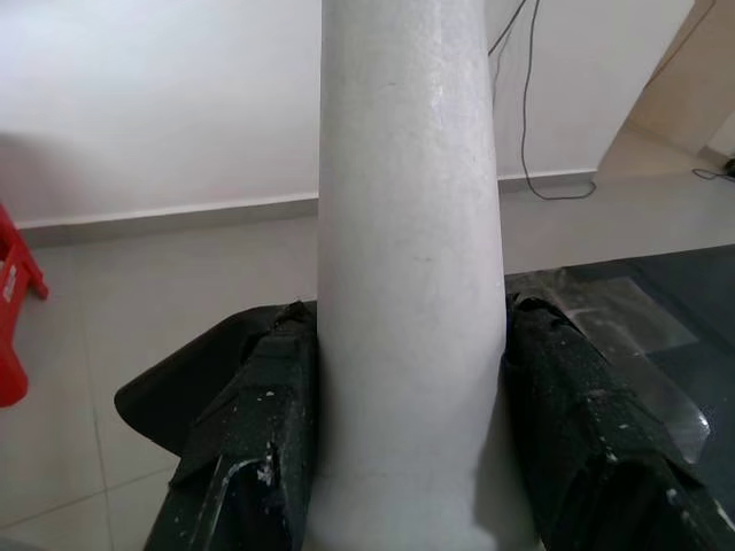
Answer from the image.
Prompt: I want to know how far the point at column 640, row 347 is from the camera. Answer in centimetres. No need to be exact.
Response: 26

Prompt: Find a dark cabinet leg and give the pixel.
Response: dark cabinet leg not visible

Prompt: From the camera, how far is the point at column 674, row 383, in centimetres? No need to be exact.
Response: 24

